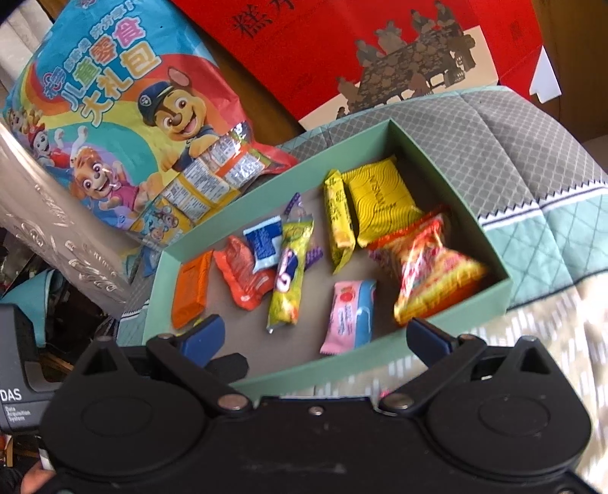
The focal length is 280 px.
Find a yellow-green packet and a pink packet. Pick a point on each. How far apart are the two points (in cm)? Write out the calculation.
Yellow-green packet: pixel (338, 215), depth ≈ 29.9 cm
Pink packet: pixel (351, 318), depth ≈ 23.2 cm
Offset in the image plane ≈ 9.4 cm
Depth offset = 29.9 − 23.2 = 6.7 cm
Distance = √(offset in the image plane² + depth offset²) = √(9.4² + 6.7²) = 11.5 cm
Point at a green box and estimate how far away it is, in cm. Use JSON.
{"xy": [376, 143], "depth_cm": 32.3}
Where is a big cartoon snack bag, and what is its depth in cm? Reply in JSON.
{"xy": [121, 97], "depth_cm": 32.3}
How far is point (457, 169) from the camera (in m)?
0.28
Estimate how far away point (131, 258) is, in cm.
63.8
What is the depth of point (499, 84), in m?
0.36
